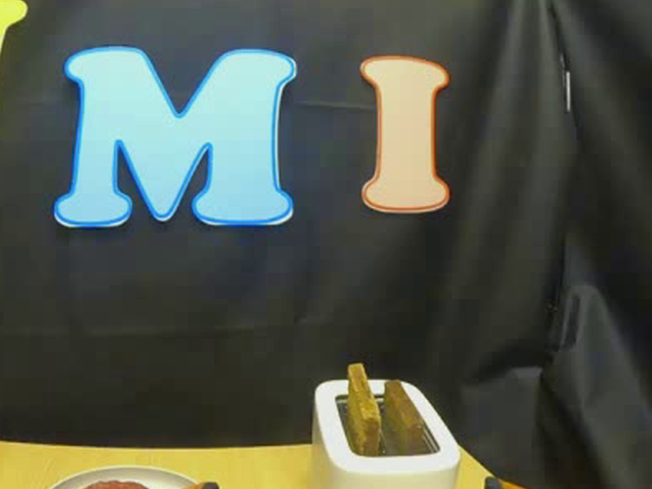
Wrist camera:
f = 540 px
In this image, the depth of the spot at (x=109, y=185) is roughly 76.1 cm.
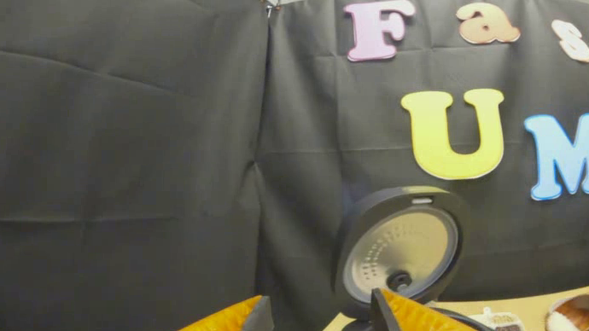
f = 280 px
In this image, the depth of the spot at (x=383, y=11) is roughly 95.0 cm.
